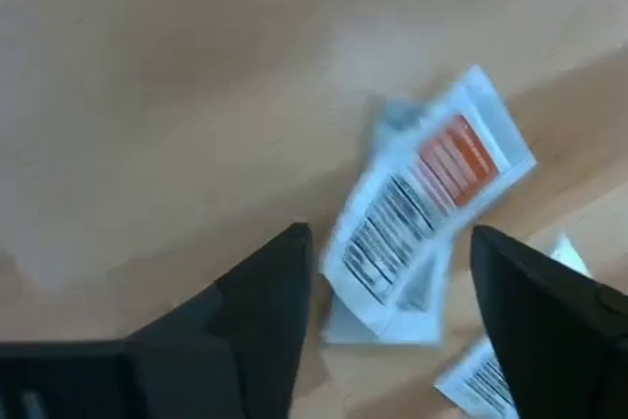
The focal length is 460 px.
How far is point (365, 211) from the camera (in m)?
0.106
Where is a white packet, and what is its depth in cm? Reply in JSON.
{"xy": [441, 172], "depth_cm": 11.4}
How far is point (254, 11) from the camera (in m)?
0.094
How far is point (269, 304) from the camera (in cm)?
6.8
